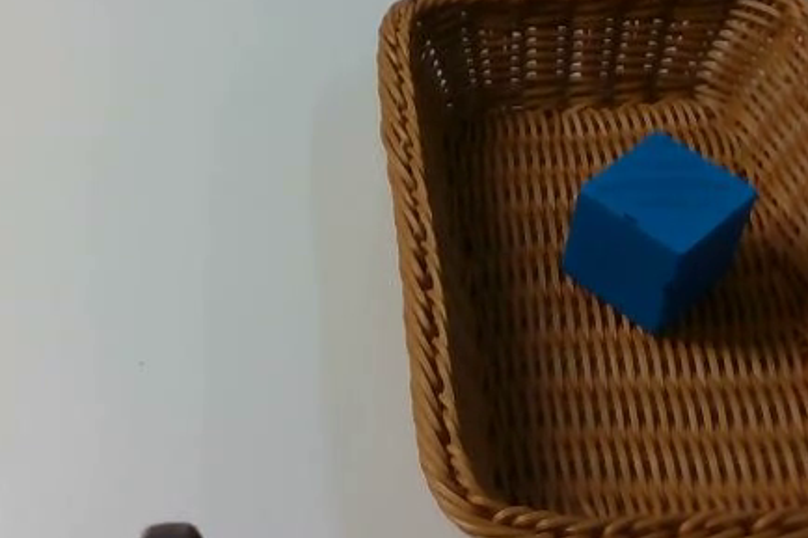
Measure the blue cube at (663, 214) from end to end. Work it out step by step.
Physical span: about 7.0 cm
Opposite edges: (607, 301), (701, 156)
Apparent span = sqrt((701 - 607)^2 + (301 - 156)^2) = 173 px
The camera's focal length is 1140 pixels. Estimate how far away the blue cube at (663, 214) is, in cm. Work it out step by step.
Distance from the camera = focal length * physical span / apparent span = 1140 * 7.0 / 173 = 46.1 cm
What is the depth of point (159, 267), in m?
0.536
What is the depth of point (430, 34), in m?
0.551
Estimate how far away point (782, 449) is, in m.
0.443
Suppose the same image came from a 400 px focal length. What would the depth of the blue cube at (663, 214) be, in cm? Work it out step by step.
Distance from the camera = focal length * physical span / apparent span = 400 * 7.0 / 173 = 16.2 cm
